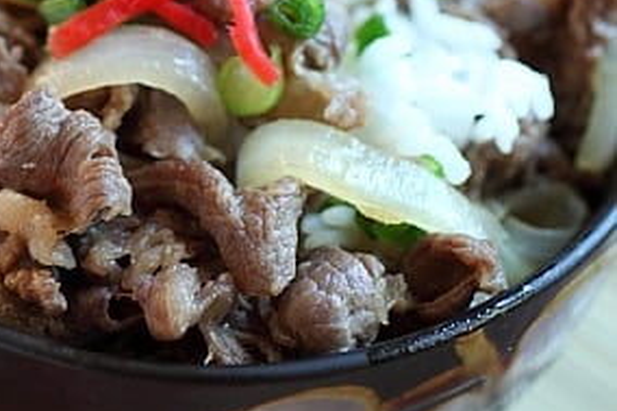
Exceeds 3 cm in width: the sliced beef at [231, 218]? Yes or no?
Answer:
No
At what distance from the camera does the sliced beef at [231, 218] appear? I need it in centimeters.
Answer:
About 40.3 cm
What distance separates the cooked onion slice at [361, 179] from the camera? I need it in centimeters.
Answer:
About 40.9 cm
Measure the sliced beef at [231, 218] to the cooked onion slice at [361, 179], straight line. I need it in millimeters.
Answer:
About 21 mm
